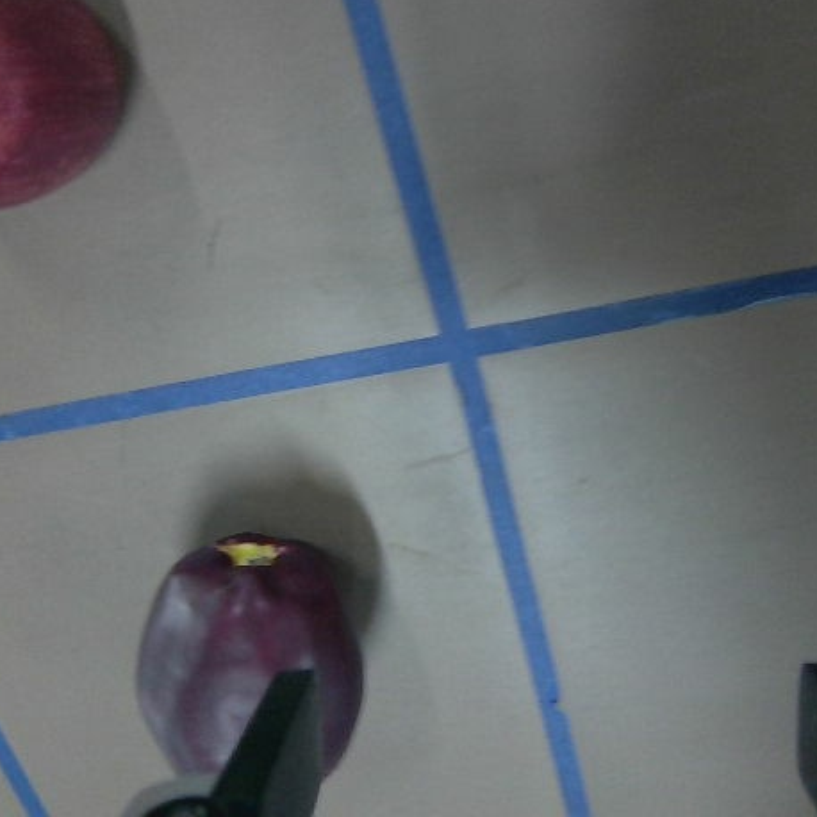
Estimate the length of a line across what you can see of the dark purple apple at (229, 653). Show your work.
Actual span ≈ 7.2 cm
Opposite edges: (140, 653), (359, 653)
Span in pixels = 359 − 140 = 219 px
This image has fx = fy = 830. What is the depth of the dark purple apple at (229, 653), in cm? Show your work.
Distance from the camera = focal length × actual span / span in pixels = 830 × 7.2 / 219 = 27.3 cm
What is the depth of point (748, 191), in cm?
25.4
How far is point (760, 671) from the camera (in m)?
0.32
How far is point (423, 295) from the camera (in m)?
0.27
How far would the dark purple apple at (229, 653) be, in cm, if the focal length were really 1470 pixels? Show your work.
Distance from the camera = focal length × actual span / span in pixels = 1470 × 7.2 / 219 = 48.3 cm
